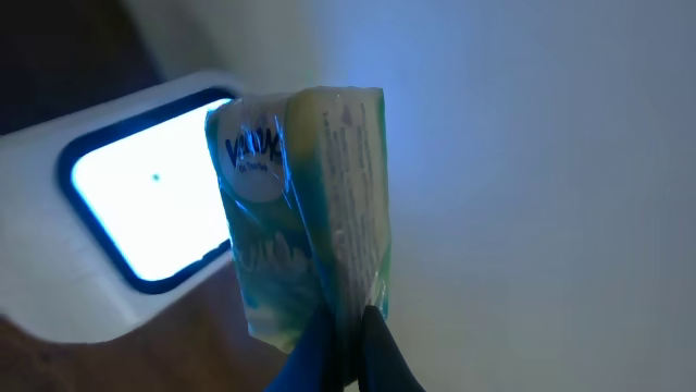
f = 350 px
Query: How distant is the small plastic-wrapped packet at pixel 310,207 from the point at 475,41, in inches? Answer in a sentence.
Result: The real-world distance between the point at 475,41 and the small plastic-wrapped packet at pixel 310,207 is approximately 5.3 inches.
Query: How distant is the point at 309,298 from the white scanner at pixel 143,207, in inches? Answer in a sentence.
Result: The real-world distance between the white scanner at pixel 143,207 and the point at 309,298 is approximately 4.0 inches.
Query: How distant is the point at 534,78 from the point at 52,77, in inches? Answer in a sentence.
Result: The real-world distance between the point at 52,77 and the point at 534,78 is approximately 9.7 inches.
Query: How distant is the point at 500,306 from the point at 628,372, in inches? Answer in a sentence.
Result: The real-world distance between the point at 628,372 and the point at 500,306 is approximately 3.7 inches.
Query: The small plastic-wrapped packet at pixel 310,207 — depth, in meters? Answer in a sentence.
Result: Along the camera's viewing axis, the small plastic-wrapped packet at pixel 310,207 is 0.079 meters out.
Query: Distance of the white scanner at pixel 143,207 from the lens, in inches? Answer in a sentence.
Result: From the viewpoint of this photo, the white scanner at pixel 143,207 is 6.1 inches away.
